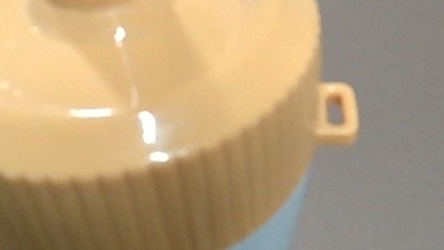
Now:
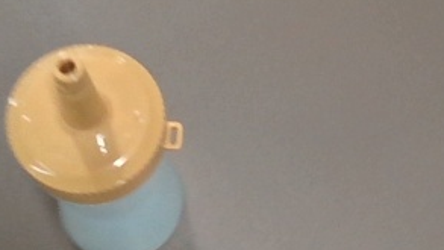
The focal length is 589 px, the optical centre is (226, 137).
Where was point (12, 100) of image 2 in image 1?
moved
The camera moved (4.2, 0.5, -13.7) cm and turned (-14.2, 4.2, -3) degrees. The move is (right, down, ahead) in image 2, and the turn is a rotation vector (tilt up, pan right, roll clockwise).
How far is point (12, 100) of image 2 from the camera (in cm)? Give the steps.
In image 1: it moved, so can't triangulate
Depth ≈ 19.7 cm
